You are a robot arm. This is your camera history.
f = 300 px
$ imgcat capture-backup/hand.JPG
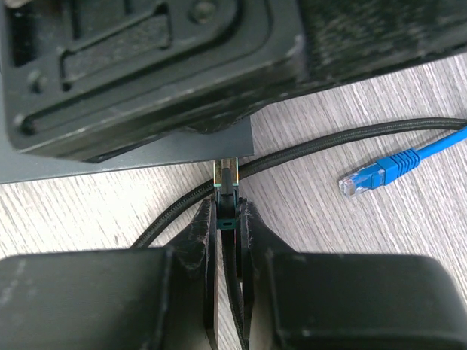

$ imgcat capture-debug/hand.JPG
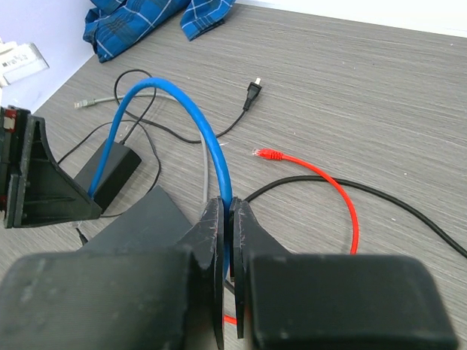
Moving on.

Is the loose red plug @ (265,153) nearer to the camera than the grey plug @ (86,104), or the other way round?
the loose red plug
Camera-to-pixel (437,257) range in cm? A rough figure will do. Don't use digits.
thirty-one centimetres
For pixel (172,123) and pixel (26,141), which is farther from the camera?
pixel (172,123)
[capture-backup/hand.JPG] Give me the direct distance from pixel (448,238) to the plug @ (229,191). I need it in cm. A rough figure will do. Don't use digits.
fourteen centimetres
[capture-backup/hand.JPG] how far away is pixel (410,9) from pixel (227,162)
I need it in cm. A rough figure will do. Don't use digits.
eleven centimetres
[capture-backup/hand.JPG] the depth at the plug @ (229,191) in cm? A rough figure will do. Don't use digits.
fourteen centimetres
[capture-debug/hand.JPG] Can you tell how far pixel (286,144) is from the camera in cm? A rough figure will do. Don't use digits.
forty-two centimetres
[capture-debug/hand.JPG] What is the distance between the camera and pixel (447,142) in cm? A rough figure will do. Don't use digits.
thirty-seven centimetres
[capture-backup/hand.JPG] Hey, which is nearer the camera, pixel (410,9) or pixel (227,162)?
pixel (410,9)
